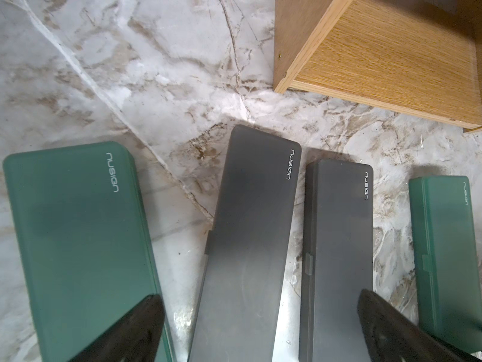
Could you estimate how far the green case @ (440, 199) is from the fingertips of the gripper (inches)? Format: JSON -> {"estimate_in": 10}
